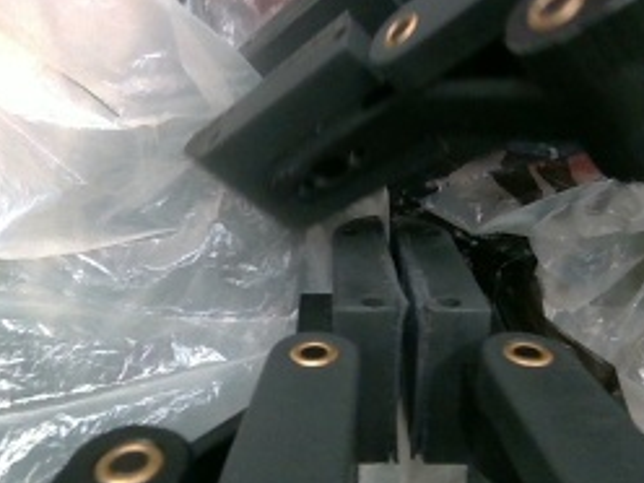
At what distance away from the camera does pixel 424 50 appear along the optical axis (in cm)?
7.9

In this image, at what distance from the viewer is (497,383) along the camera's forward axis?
0.064 metres

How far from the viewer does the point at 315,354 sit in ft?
0.233

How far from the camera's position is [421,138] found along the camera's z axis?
89 millimetres
